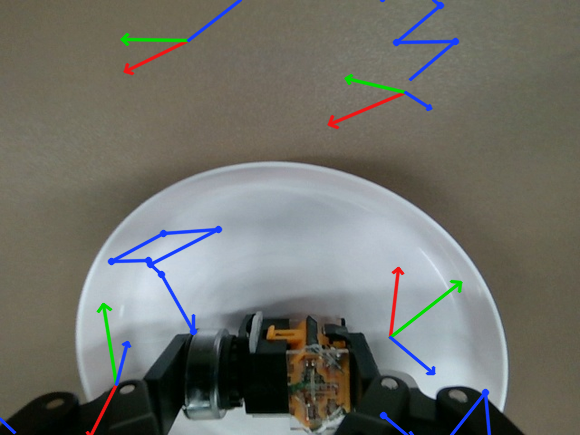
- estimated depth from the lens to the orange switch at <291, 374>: 131mm
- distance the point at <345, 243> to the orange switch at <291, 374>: 56mm
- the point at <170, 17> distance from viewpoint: 139mm
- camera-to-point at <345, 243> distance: 147mm
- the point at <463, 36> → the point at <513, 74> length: 24mm
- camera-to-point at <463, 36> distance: 130mm
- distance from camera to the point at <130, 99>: 149mm
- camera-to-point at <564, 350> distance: 154mm
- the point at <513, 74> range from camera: 131mm
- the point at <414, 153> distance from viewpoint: 141mm
